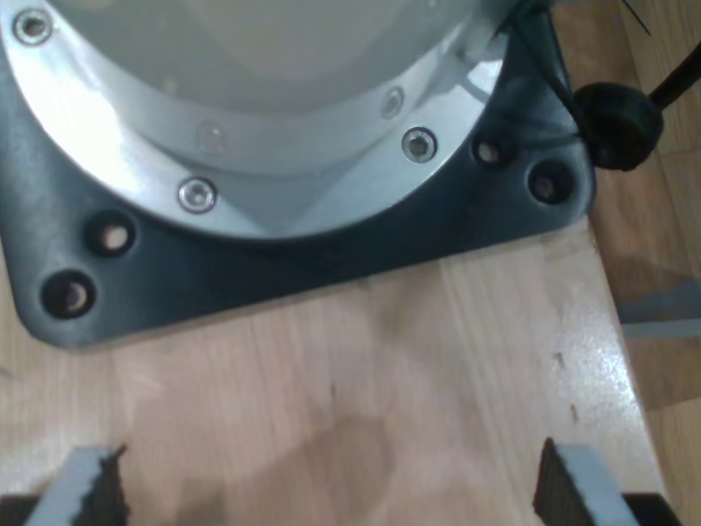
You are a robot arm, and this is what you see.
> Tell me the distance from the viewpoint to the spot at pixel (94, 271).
About 6.8 in.
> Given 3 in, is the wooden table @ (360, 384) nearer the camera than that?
No
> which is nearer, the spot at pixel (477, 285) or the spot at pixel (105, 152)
The spot at pixel (105, 152).
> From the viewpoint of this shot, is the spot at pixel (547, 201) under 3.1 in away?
No
